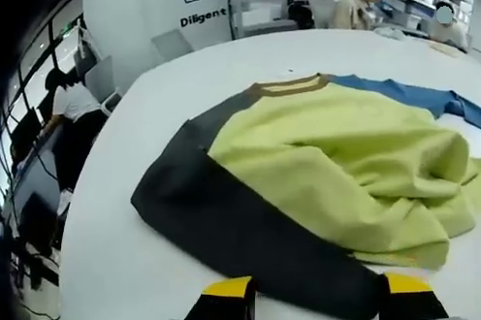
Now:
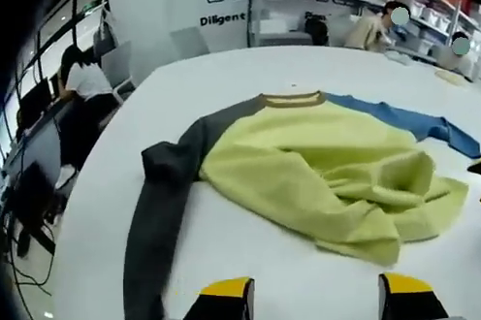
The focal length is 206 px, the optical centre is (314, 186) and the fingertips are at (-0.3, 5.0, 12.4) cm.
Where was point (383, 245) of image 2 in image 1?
[431, 249]
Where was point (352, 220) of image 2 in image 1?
[393, 223]
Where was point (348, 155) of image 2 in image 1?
[370, 144]
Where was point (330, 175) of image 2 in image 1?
[356, 170]
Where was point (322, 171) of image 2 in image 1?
[346, 166]
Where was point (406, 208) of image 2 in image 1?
[446, 199]
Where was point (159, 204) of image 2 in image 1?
[162, 223]
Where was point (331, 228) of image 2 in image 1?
[370, 236]
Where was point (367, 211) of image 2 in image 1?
[408, 211]
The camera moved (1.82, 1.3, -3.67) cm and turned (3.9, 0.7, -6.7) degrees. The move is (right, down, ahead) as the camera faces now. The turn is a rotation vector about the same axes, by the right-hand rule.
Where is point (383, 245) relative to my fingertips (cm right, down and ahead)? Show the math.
In image 1: (431, 249)
Lens distortion: too large to triangulate
Depth by eye ≈ 16.4 cm
Right of the camera ≈ 5.9 cm
Down from the camera ≈ 5.1 cm
Offset = (right, down, depth) - fingertips = (5.9, 5.1, 16.4) - (-0.3, 5.0, 12.4) = (6.2, 0.1, 4.0) cm
Between the fingers? no
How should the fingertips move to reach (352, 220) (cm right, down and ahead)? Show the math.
In image 1: (393, 223)
Lens distortion: too large to triangulate
Depth by eye ≈ 16.8 cm
Right of the camera = (x - centre x) × depth / focal length = (352 - 314) × 16.8 / 206 = 3.1 cm
Down from the camera = (y - centre y) × depth / focal length = (220 - 186) × 16.8 / 206 = 2.8 cm
Offset = (right, down, depth) - fingertips = (3.1, 2.8, 16.8) - (-0.3, 5.0, 12.4) = (3.4, -2.2, 4.4) cm
Between the fingers? no
